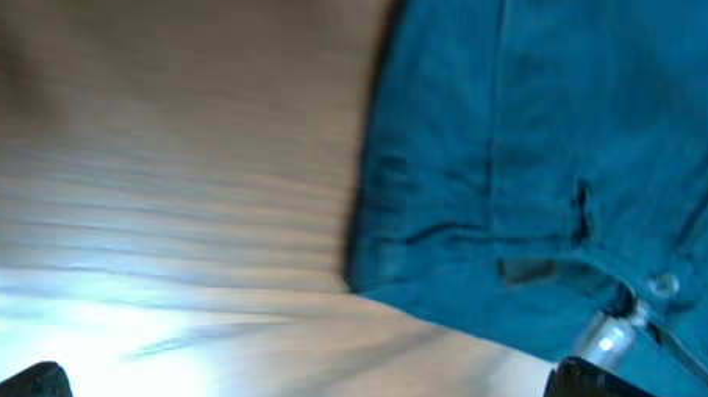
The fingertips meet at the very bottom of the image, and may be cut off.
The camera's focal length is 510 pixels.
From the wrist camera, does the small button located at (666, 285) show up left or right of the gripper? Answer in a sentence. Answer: Measured against the claw, the small button located at (666, 285) lies right.
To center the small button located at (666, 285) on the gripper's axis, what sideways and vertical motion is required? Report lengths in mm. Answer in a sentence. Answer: Move the gripper 209 millimetres to the right and 98 millimetres down.
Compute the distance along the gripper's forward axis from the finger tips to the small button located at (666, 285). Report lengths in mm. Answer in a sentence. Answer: Projected onto the approach axis, the distance from the fingertips to the small button located at (666, 285) comes to 174 millimetres.
